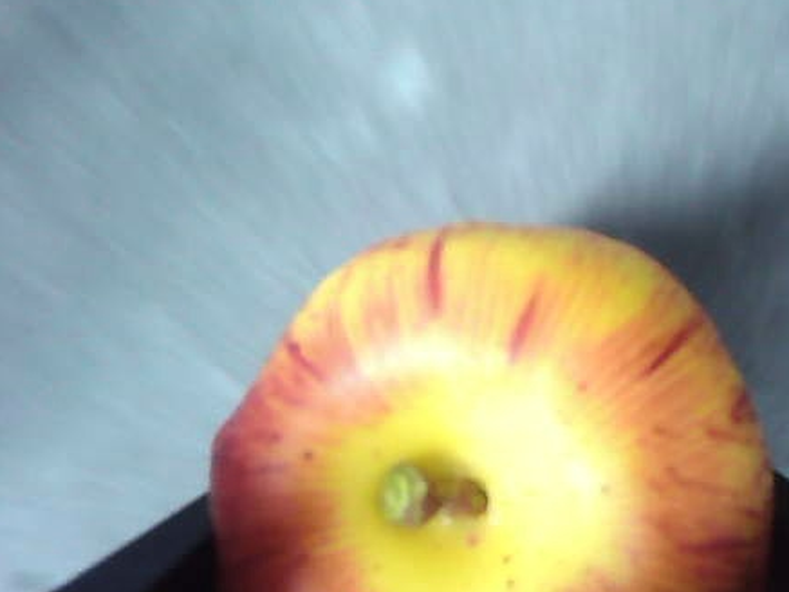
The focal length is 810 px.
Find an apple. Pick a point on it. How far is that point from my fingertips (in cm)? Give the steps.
Where the fingertips would meet: pixel (506, 487), depth ≈ 12.3 cm
Apple: pixel (491, 470), depth ≈ 8.2 cm
Forward = object depth - fingertip depth = 8.2 - 12.3 = -4.1 cm
Right of the fingertips ≈ -0.2 cm
Down from the fingertips ≈ -1.2 cm
Straight-line distance = √(forward² + right² + down²) = √((-4.1)² + (-0.2)² + (-1.2)²) = 4.3 cm
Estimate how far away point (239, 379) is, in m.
0.18
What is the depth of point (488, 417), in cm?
8.1
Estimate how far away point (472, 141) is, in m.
0.17
